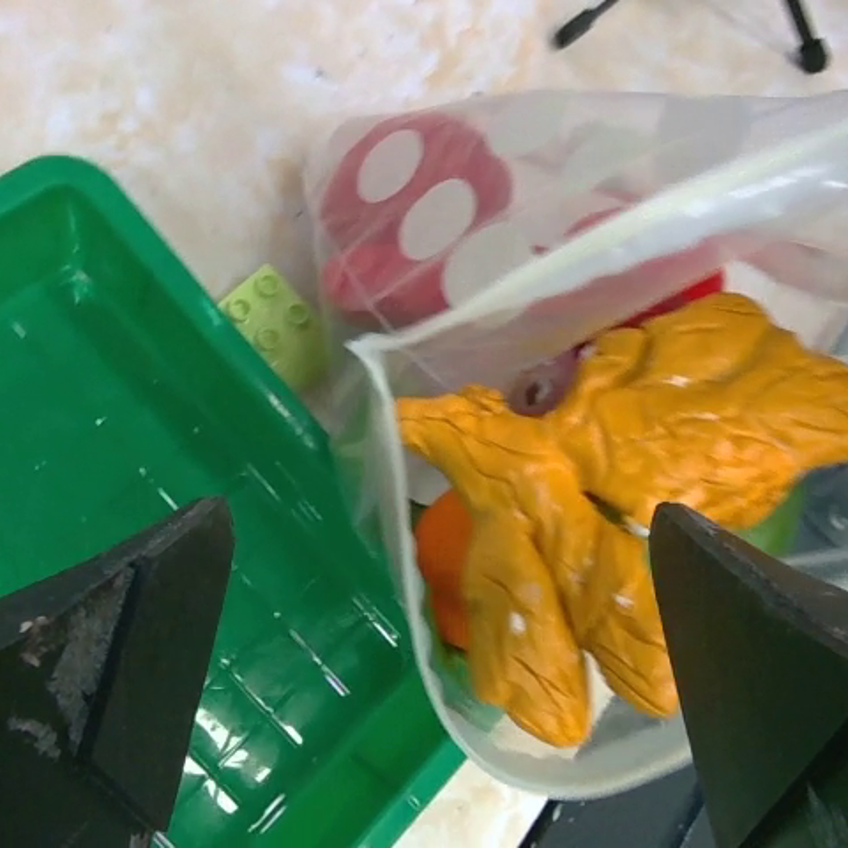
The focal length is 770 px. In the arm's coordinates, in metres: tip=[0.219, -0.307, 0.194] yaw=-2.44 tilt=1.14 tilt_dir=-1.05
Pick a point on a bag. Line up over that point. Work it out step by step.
Bag: pixel (836, 211)
Where the gripper would land: (278, 567)
Offset right in the image ≈ 0.061 m
Offset up in the image ≈ 0.055 m
Image right, in the arm's axes = (cos(yaw), sin(yaw)) = (cos(-2.44), sin(-2.44)) = (-0.764, -0.645)
Image up, in the arm's axes = (-sin(yaw), cos(yaw)) = (0.645, -0.764)
Move = offset right × image right + offset up × image up = 0.061 × (-0.764, -0.645) + 0.055 × (0.645, -0.764) = (-0.011, -0.081) m
New position = tip + move = (0.219, -0.307) + (-0.011, -0.081) = (0.208, -0.388) m
Length of the move = √((-0.011)² + (-0.081)²) = 0.082 m
Lined up already (within 0.02 m)? 0.082 ≥ 0.02, so no
